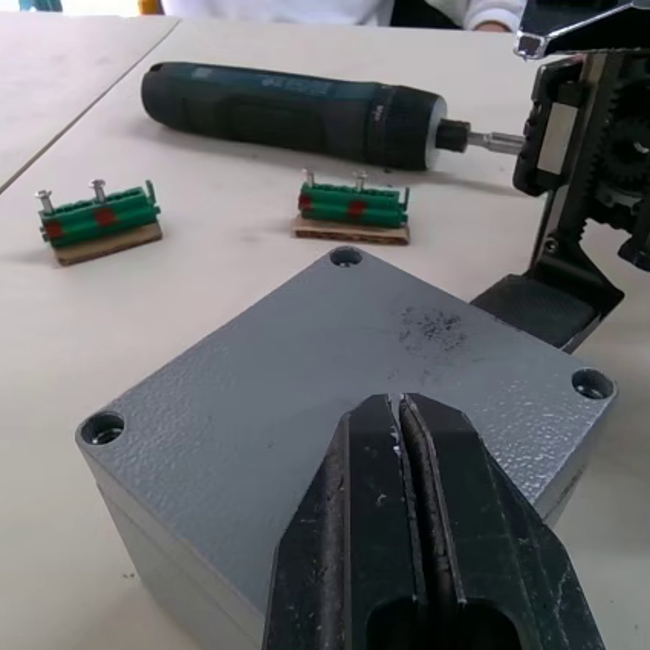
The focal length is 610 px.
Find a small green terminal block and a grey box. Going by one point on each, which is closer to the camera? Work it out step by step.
Small green terminal block: at (101, 225), depth ≈ 24.8 cm
Grey box: at (204, 458), depth ≈ 10.6 cm
Comparison: 10.6 < 24.8
Closer to the camera: grey box
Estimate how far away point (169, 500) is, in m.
0.10
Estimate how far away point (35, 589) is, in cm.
14.6
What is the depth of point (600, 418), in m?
0.11
